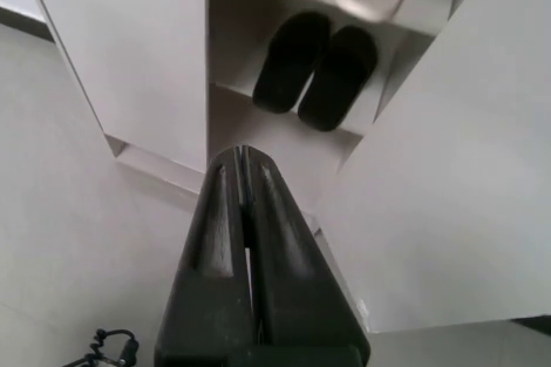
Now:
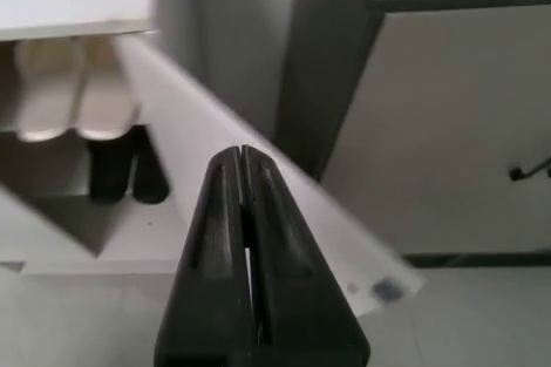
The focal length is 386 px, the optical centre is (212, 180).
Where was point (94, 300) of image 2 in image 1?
[178, 209]
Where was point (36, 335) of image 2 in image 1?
[112, 219]
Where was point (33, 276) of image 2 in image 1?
[126, 167]
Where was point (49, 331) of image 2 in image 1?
[126, 220]
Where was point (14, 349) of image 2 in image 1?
[88, 224]
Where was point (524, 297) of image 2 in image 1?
out of view
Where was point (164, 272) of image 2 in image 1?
hidden
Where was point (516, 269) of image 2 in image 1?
out of view
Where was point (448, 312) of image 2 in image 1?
out of view
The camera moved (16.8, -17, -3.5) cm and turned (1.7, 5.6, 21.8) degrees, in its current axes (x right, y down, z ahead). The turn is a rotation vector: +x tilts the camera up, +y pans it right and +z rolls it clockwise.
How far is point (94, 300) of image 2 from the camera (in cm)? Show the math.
Same point in image 1: (178, 209)
Lens distortion: small
Without the rotation = (178, 209) rotated by (-1.7, -5.6, -21.8) degrees = (156, 239)
Shift in x = 156 - 94 = 62 px
Pixels from centre = 156 - 212 = -56 px
Depth = (focal length × move right - pixels from centre × move ahead) / shift = (386 × 16.8 - (-56) × (-3.5)) / 62 = (6484.8 - 196) / 62 = 6288.8 / 62 = 101.4 cm
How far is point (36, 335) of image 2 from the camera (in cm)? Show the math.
Same point in image 1: (112, 219)
Lens distortion: small
Without the rotation = (112, 219) rotated by (-1.7, -5.6, -21.8) degrees = (96, 274)
Shift in y = 274 - 335 = -61 px
Pixels from centre = 274 - 180 = 94 px
Depth = (focal length × move down - pixels from centre × move ahead) / shift = (386 × (-17) - 94 × (-3.5)) / (-61) = (-6562 - (-329)) / (-61) = -6233 / (-61) = 102.2 cm
